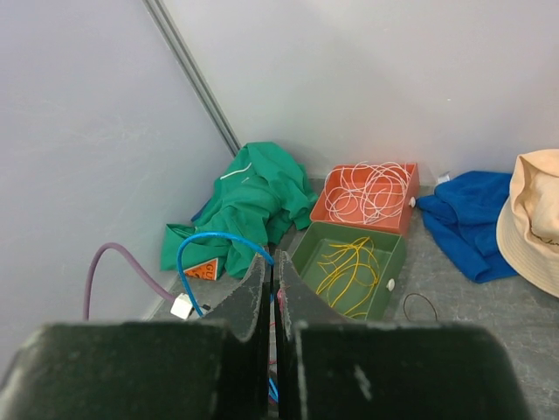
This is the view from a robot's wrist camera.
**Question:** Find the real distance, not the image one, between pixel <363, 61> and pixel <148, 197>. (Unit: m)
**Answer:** 0.589 m

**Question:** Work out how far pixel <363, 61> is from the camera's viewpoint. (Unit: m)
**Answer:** 0.660 m

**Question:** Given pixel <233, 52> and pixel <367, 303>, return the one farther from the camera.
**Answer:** pixel <233, 52>

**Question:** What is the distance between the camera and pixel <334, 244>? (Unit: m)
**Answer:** 0.746 m

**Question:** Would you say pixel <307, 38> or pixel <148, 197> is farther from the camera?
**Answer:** pixel <148, 197>

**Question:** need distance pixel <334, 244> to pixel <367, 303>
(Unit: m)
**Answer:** 0.161 m

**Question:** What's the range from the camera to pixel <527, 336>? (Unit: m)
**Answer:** 0.494 m

